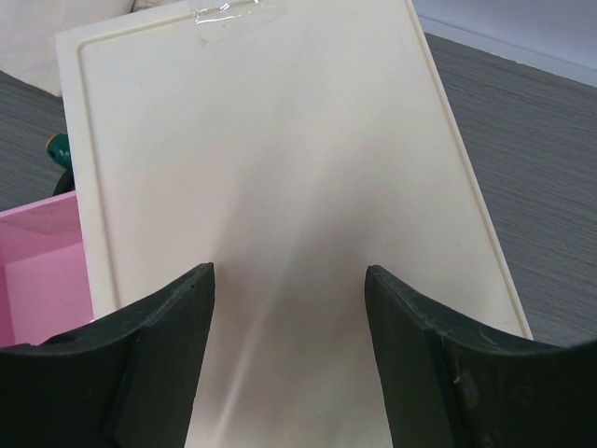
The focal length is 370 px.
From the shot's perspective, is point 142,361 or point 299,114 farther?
point 299,114

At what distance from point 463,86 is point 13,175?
20.94 inches

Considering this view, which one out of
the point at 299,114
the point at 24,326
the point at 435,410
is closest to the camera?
the point at 435,410

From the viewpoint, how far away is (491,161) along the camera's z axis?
15.84 inches

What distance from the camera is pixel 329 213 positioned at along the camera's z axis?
0.504 ft

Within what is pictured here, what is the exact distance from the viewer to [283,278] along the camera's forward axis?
15.0 centimetres

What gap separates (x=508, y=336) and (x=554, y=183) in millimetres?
405

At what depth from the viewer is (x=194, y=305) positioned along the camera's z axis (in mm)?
121

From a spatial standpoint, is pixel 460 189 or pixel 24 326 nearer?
pixel 460 189

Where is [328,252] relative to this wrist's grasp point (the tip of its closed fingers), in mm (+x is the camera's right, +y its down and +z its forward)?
(17, -8, 1)

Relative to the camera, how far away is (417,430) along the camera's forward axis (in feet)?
0.287

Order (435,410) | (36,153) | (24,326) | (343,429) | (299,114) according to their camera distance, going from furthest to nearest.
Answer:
(36,153) > (24,326) > (299,114) > (343,429) > (435,410)

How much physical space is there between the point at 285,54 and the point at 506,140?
339mm

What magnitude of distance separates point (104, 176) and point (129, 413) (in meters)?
0.116

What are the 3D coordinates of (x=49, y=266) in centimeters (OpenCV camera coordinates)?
(-25.9, 4.1, 38.6)

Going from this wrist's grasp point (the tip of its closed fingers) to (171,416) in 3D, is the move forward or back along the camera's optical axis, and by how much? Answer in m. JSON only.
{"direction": "back", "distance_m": 0.050}

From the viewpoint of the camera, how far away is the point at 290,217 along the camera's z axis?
0.154 m

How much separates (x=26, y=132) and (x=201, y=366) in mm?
436

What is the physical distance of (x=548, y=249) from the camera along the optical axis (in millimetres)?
383

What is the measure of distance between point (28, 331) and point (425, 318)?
428 mm

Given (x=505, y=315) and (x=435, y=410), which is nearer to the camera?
(x=435, y=410)

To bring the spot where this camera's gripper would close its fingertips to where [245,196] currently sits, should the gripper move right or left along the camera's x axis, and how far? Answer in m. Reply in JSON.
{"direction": "left", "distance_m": 0.018}

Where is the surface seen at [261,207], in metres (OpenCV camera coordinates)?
(-0.013, -0.009, 0.155)

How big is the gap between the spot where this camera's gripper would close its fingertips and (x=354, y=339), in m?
0.037

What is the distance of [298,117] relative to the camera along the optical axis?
0.163 m

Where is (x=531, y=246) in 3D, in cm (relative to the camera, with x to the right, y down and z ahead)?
(25.2, 2.0, 38.4)

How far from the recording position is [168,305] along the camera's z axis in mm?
100
